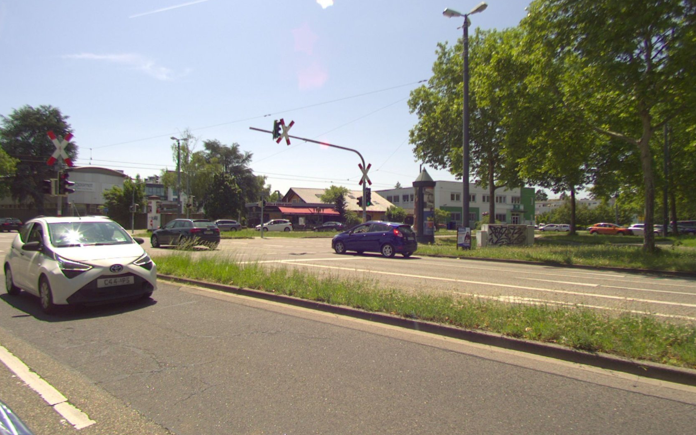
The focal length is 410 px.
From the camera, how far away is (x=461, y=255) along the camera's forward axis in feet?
56.8

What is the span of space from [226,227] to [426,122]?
66.9 feet

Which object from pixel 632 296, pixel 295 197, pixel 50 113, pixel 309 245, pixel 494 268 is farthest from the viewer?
pixel 295 197

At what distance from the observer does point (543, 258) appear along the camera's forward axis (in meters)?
15.6

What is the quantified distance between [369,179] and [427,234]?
781 cm

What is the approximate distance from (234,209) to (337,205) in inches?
663

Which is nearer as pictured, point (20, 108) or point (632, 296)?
point (632, 296)

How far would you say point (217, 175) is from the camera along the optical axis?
5536 cm

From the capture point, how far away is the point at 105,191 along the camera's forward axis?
56.8 metres

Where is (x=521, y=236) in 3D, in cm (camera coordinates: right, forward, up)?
(954, 2317, -103)

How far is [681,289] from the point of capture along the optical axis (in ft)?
28.4

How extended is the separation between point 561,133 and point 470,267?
45.5 feet

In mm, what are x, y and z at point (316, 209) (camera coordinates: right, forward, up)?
(-4667, 61070, 1258)

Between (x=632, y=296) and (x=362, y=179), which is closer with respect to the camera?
(x=632, y=296)

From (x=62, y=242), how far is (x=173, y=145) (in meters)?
51.2

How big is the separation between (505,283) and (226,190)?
50.4 metres

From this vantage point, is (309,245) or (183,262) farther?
(309,245)

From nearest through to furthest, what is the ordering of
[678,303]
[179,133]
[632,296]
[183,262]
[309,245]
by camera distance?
1. [678,303]
2. [632,296]
3. [183,262]
4. [309,245]
5. [179,133]

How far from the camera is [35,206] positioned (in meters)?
66.9

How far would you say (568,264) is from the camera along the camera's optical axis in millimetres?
14905

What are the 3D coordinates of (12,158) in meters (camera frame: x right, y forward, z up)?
(-44.52, 53.35, 7.61)

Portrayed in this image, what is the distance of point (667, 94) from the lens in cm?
1458

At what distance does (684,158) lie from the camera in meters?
39.2
